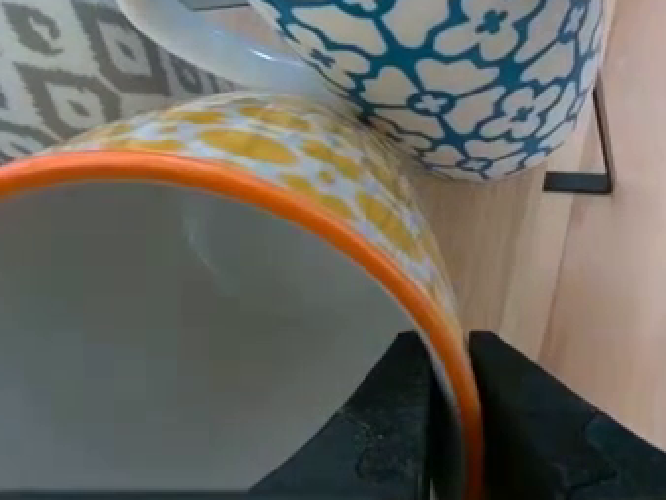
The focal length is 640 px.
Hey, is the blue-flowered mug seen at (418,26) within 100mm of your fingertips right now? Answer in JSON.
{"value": true}
